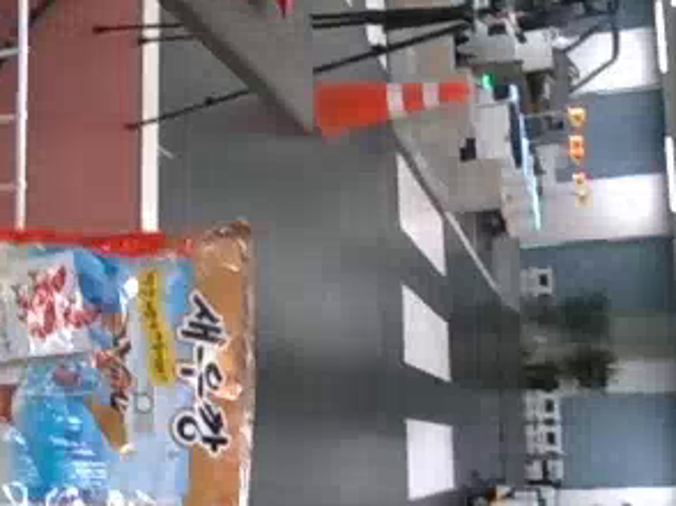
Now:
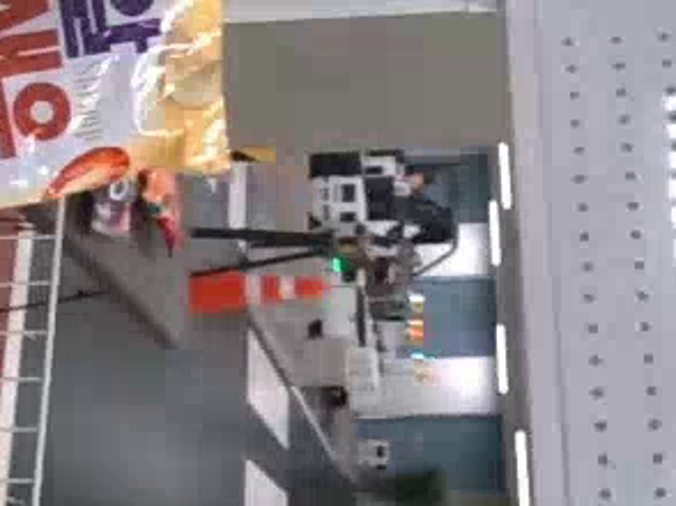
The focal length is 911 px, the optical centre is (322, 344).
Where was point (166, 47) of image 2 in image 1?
out of view
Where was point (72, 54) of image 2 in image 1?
out of view
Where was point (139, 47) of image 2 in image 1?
out of view
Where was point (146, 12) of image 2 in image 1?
out of view
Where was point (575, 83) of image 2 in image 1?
out of view
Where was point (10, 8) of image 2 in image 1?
out of view
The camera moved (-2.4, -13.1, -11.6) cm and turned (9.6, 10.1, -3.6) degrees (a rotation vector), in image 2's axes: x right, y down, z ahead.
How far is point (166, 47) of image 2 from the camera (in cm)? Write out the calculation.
In image 1: out of view, so can't triangulate
Depth by eye ≈ 46.7 cm
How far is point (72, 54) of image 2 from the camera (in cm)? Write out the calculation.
In image 1: out of view, so can't triangulate
Depth by eye ≈ 43.6 cm
